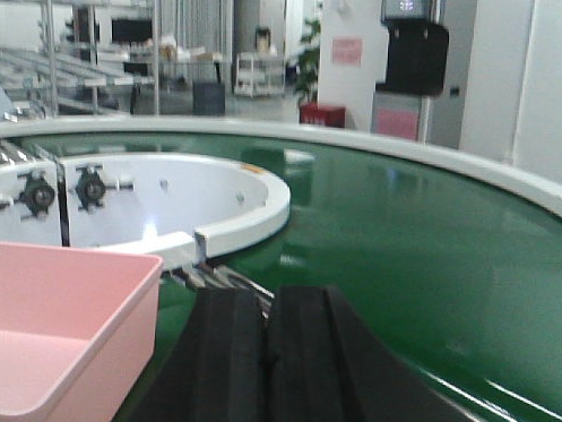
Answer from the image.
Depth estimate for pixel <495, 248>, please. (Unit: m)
approx. 0.856 m
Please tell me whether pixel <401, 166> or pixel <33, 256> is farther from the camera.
pixel <401, 166>
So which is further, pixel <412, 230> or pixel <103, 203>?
pixel <103, 203>
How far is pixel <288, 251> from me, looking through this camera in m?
approx. 0.821 m
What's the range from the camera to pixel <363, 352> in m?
approx. 0.094 m
